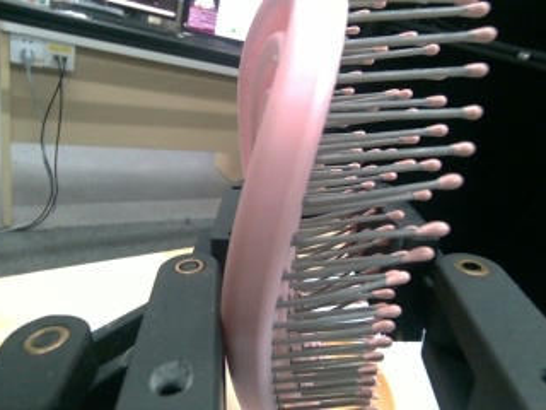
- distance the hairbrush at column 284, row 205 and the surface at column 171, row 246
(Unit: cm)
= 153.4
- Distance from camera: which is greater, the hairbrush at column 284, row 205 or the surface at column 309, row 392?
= surface at column 309, row 392
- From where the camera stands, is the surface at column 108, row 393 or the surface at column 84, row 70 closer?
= surface at column 108, row 393
